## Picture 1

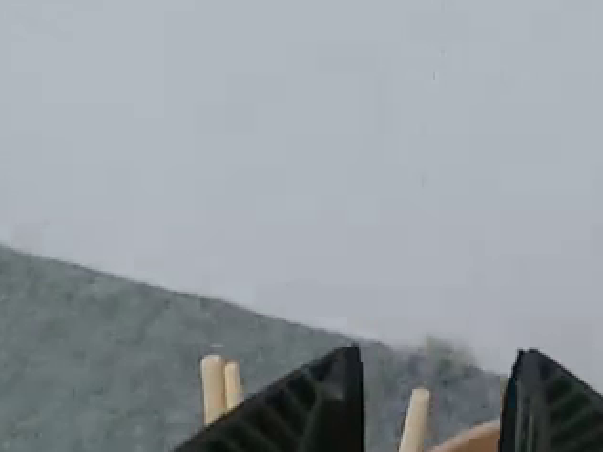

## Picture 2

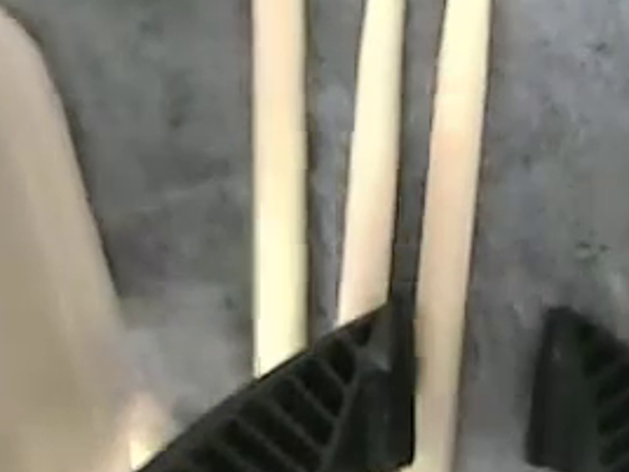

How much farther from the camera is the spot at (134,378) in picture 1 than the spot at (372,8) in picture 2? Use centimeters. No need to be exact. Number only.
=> 40
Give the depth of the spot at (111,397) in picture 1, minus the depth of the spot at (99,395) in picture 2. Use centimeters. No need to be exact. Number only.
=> 38
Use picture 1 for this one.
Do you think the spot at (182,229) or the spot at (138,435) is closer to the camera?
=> spot at (138,435)
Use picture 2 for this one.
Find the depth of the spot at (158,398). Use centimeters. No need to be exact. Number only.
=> 14
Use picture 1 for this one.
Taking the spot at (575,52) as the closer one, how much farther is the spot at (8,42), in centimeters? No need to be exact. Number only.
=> 16
